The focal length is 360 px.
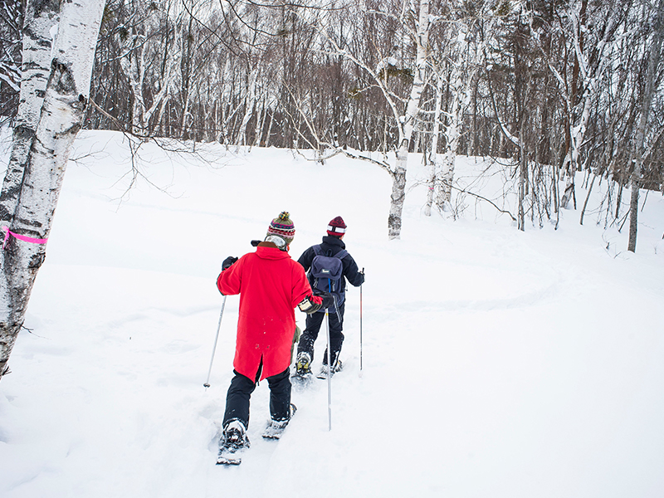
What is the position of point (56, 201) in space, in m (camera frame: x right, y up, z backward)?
(-1.69, 0.29, -2.19)

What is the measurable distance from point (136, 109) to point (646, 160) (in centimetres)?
2125

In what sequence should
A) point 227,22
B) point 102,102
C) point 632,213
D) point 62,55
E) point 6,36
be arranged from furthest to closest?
point 102,102
point 632,213
point 6,36
point 227,22
point 62,55

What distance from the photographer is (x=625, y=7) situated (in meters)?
11.5

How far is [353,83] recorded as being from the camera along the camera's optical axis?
18.9 metres

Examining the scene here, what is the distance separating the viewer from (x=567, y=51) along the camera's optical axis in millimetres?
11656

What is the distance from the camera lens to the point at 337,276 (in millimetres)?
3389

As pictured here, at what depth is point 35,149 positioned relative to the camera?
201cm

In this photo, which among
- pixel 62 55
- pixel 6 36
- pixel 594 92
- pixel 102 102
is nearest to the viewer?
pixel 62 55

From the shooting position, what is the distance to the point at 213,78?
67.4 feet

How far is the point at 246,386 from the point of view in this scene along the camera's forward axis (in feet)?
8.27

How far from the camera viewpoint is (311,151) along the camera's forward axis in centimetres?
1989

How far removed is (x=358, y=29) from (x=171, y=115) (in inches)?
480

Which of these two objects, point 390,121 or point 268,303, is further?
point 390,121

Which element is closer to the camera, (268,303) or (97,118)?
(268,303)

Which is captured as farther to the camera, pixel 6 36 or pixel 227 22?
pixel 6 36

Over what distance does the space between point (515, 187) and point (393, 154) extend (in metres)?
7.71

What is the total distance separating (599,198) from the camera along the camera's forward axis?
1330 centimetres

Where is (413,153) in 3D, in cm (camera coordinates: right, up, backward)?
(501, 588, -2197)

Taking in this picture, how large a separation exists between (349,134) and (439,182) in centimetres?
1228

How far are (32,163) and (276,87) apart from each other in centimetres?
1869

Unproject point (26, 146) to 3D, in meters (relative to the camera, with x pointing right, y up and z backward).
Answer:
(-2.22, 0.75, -2.60)

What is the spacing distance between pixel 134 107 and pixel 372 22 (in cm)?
1216
